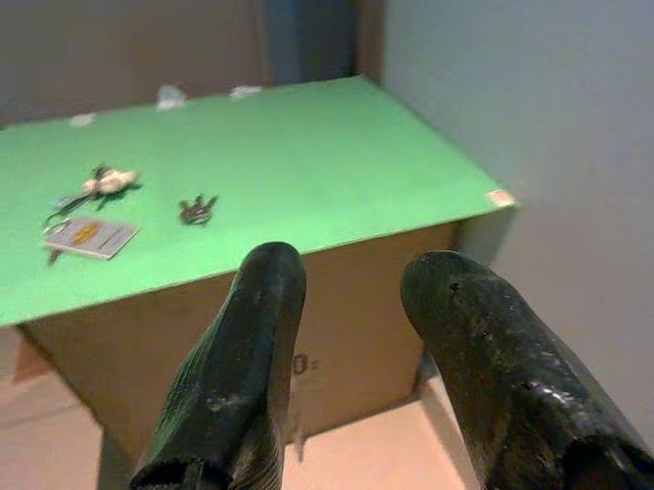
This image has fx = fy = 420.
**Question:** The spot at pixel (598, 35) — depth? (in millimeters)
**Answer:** 323 mm

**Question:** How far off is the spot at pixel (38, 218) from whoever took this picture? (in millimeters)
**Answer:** 452 mm

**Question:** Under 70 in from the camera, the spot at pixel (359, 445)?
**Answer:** Yes

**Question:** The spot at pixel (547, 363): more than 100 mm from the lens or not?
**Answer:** No

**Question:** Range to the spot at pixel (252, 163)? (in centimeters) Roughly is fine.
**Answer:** 53 cm

